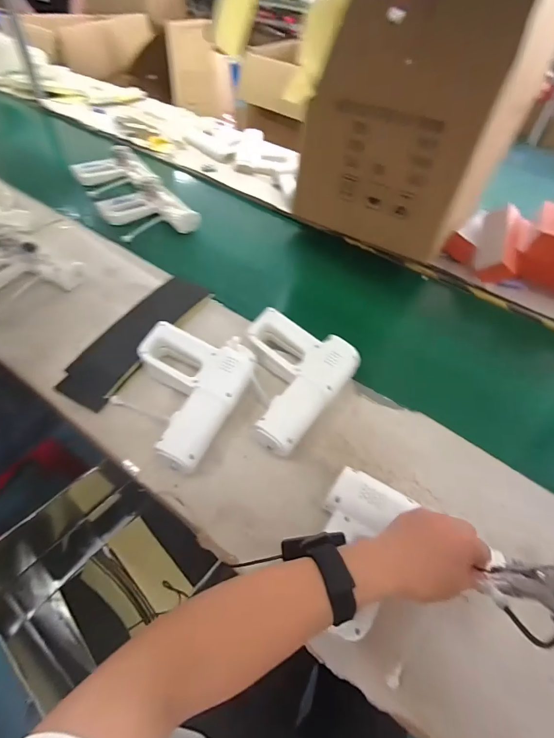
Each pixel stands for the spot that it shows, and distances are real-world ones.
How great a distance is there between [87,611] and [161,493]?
0.706 m

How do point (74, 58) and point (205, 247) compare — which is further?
point (74, 58)

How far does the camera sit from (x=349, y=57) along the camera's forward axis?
640 millimetres

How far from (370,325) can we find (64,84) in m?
1.555

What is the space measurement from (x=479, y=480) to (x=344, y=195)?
62.0 cm

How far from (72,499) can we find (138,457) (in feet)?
1.988

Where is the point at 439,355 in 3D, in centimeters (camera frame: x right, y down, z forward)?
(36.6, -3.3, 81.9)

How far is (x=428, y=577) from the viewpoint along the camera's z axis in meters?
0.335

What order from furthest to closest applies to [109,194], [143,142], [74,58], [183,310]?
[74,58], [143,142], [109,194], [183,310]

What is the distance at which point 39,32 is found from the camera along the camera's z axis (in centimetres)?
148.9

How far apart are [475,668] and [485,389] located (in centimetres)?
50.3

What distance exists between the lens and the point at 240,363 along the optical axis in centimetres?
56.1

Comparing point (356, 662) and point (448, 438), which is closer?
point (356, 662)

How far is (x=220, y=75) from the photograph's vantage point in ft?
5.712

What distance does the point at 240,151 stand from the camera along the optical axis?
1140 mm

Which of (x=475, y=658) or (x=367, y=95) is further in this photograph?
(x=367, y=95)

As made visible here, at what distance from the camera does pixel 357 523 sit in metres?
0.451

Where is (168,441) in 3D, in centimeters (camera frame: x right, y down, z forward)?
(-14.8, 9.7, 49.1)

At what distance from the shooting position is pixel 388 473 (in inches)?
21.31

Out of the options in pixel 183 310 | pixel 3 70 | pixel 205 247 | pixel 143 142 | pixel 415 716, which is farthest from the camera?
pixel 3 70

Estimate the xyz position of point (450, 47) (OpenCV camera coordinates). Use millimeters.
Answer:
(306, -571, 622)

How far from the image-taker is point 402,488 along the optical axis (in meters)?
0.530

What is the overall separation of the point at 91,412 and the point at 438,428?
543 mm
